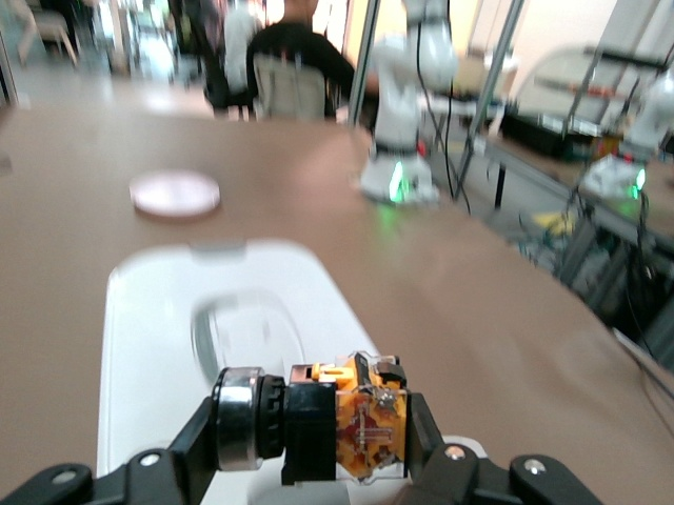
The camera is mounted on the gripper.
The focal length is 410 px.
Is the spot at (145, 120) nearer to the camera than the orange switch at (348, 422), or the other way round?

The orange switch at (348, 422).

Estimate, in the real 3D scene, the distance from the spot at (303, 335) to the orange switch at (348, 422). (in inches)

11.0 in.

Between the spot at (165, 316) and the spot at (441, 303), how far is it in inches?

19.6 in.

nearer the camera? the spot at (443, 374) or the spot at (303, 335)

The spot at (303, 335).

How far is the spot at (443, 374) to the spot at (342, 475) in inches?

19.7 in.

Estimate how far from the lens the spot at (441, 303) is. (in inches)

29.3 in.

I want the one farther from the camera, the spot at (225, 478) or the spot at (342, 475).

The spot at (225, 478).

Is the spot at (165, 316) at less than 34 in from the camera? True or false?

True.

